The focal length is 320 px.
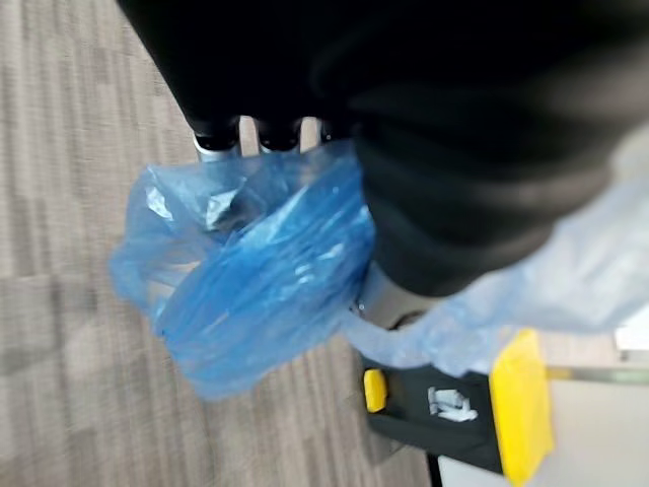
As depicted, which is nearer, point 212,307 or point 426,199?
point 426,199

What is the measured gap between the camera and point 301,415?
0.75 meters

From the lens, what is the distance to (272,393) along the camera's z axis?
70.7cm

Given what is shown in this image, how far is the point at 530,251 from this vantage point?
68 mm

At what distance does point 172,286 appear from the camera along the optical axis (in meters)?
0.10

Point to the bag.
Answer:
[254,279]

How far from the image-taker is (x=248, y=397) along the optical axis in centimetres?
67.0

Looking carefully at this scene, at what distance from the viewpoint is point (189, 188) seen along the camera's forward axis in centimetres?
11.3

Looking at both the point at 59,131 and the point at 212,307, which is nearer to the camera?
the point at 212,307

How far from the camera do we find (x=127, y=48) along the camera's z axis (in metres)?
0.59

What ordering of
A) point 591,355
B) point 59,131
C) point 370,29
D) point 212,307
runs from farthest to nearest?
point 591,355 > point 59,131 > point 212,307 > point 370,29

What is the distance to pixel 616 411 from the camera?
0.81 m

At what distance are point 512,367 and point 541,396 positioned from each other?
0.22 metres

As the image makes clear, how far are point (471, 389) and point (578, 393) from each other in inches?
14.44

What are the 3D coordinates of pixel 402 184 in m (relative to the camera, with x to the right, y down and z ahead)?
(0.014, -0.015, 0.062)

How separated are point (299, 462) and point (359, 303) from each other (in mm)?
769

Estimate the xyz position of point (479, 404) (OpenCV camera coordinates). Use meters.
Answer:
(0.349, 0.336, 0.750)

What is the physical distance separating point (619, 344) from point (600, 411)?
19.3cm
